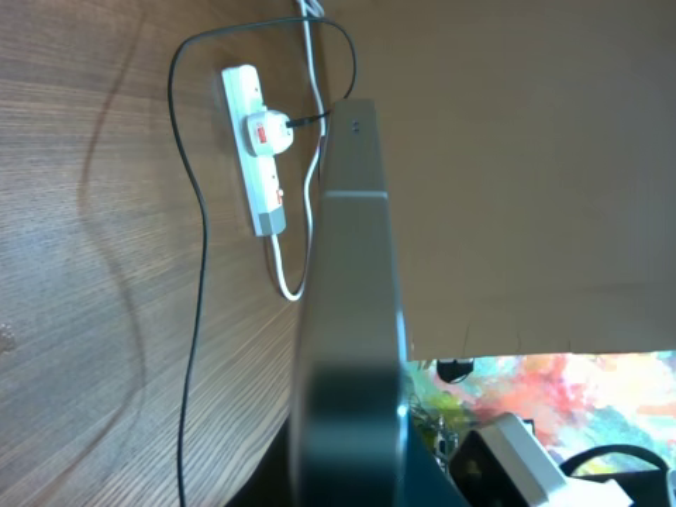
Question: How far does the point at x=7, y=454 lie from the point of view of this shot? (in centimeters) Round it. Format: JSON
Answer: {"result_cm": 26}

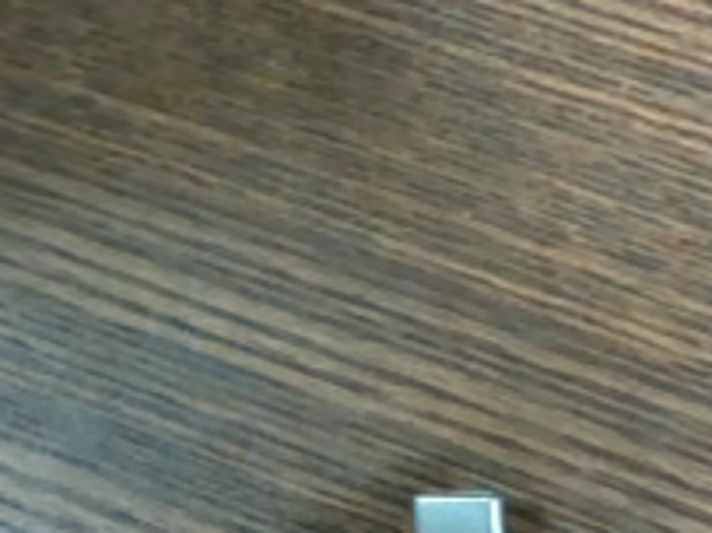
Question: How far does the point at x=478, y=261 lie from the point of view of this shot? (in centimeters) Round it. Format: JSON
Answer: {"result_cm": 10}

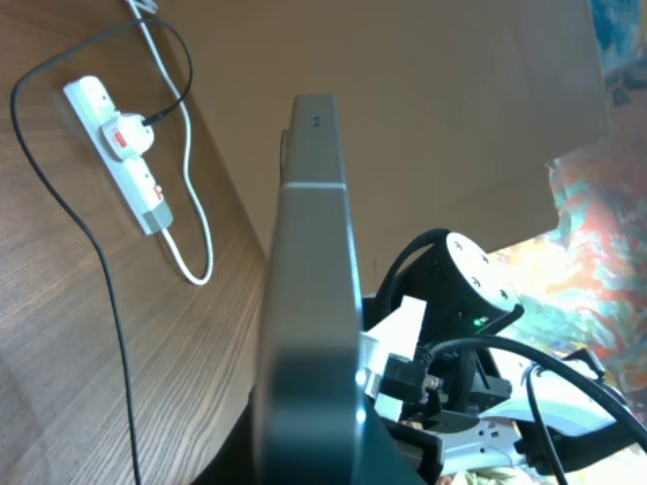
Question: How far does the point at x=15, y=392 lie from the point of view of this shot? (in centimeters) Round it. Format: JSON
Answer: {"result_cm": 32}

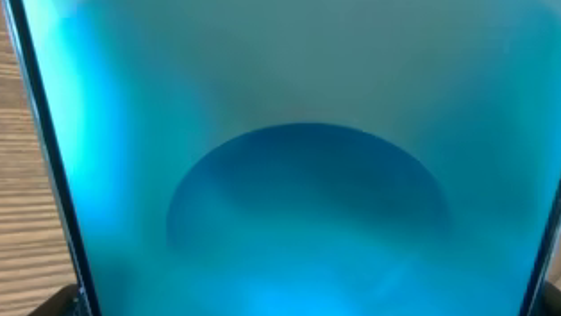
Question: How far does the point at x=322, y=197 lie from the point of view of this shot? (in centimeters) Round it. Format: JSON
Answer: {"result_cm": 8}

